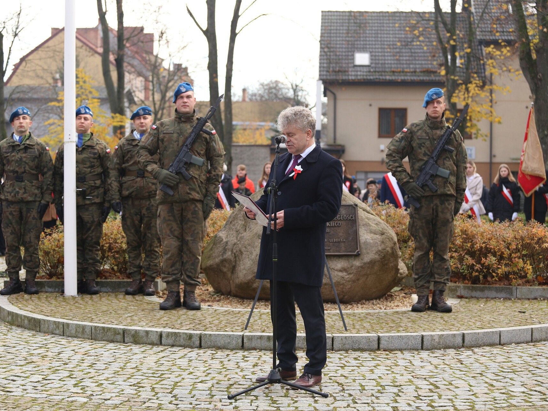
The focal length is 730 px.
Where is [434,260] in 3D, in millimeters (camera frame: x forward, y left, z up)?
(9107, -1983, -684)

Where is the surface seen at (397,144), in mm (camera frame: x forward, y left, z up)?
(9115, -1534, 749)

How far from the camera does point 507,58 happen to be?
110 ft

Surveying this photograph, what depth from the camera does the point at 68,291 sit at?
9.94 meters

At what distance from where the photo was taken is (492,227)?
1089cm

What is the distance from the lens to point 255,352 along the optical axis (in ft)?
23.2

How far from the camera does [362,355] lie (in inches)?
277

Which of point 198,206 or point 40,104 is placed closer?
point 198,206

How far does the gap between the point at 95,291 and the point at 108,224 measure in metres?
1.67

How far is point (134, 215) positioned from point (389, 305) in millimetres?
3665

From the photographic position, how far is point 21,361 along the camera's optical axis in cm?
654

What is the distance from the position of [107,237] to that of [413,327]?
17.0 ft

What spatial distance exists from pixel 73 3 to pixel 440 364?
6915 mm

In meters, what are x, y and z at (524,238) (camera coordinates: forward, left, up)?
(10.38, -3.53, -0.47)

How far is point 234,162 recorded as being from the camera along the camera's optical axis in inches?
1687

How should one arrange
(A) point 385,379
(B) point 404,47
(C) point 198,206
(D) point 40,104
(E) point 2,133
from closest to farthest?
(A) point 385,379 < (C) point 198,206 < (E) point 2,133 < (B) point 404,47 < (D) point 40,104

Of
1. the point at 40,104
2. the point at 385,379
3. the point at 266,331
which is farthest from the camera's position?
the point at 40,104

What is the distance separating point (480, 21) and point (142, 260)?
64.1 feet

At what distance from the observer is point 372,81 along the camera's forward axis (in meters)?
39.5

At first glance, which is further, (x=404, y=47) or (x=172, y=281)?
(x=404, y=47)

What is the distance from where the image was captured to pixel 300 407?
5.20 m

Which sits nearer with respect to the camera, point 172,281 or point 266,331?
point 266,331

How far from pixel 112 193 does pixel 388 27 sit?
3491cm
